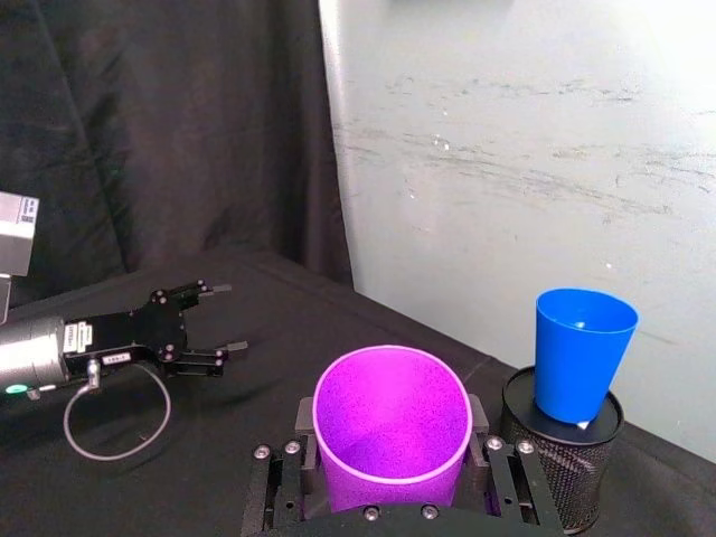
The purple cup at <392, 407> and the blue cup at <583, 335>: which is further from the camera?
A) the purple cup
B) the blue cup
Answer: B)
What is the real-world size of the blue cup at <583, 335> at its longest?
A) 5.5 cm
B) 9.3 cm
Answer: B)
How far is the purple cup at <392, 407> away from the blue cup at <583, 335>?
A) 28.1 cm
B) 16.4 cm
Answer: B)
